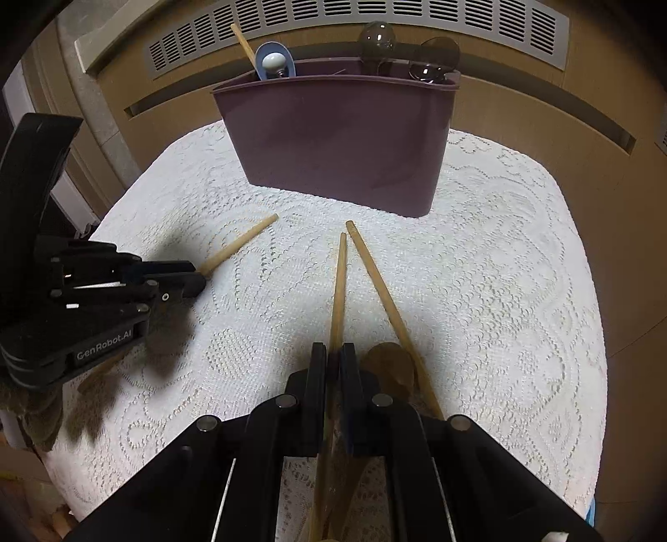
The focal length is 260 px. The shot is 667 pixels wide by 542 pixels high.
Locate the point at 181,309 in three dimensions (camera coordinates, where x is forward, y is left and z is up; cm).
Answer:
(16.1, 10.8, -1.9)

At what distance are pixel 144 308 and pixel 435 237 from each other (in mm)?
187

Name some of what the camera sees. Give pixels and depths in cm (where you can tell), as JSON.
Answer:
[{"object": "vent grille", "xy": [375, 8]}, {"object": "purple utensil holder", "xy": [342, 133], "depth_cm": 14.8}, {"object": "white lace cloth", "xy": [500, 292]}]

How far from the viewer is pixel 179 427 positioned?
0.379 feet

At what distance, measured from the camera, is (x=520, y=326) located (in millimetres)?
129

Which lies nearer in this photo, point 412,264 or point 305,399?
point 305,399

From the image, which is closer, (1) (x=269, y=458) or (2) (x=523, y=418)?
(1) (x=269, y=458)

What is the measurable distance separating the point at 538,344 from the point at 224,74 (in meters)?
0.470

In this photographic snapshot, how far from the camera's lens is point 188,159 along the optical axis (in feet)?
0.970

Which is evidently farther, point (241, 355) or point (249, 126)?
point (249, 126)

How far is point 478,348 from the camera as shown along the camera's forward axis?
0.126 metres

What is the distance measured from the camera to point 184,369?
0.137m

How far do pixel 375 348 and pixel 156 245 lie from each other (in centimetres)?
21.7

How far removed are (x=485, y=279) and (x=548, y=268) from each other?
0.066m

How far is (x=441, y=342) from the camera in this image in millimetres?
132

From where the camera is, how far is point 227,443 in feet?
0.208

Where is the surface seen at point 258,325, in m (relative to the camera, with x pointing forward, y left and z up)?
(0.149, 0.045, -0.026)

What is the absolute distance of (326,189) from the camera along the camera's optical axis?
19.9 centimetres
